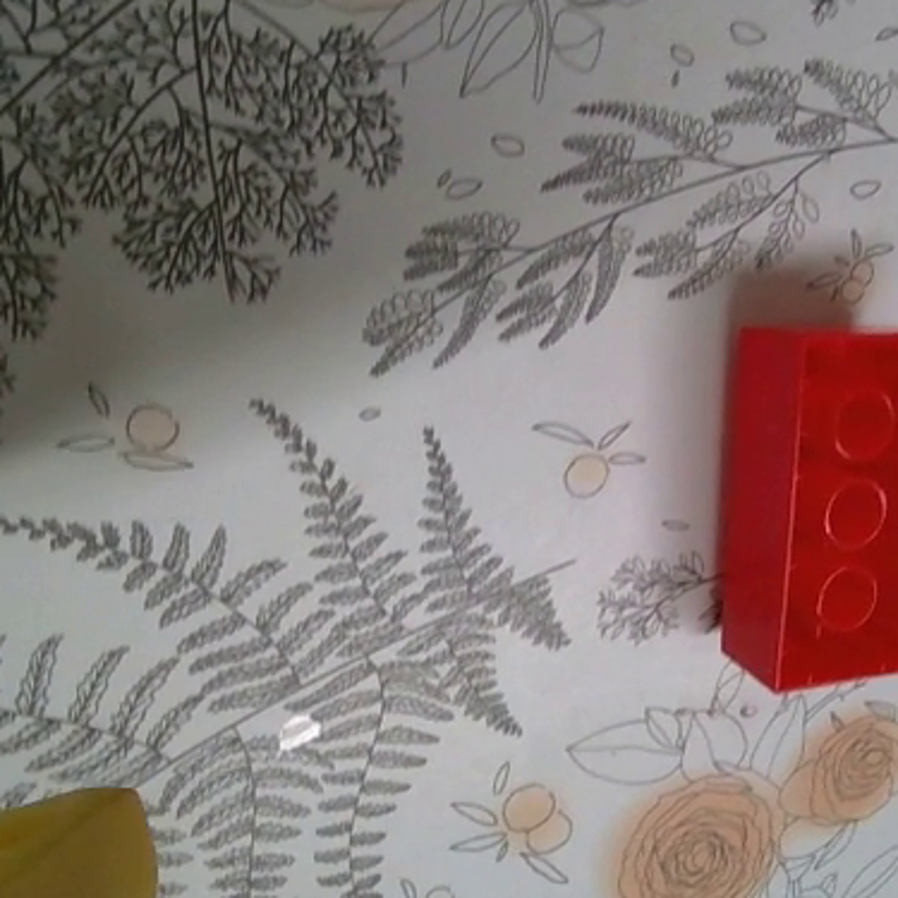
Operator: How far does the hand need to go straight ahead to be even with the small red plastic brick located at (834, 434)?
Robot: approximately 3.1in
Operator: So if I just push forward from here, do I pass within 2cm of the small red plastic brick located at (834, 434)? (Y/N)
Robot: N
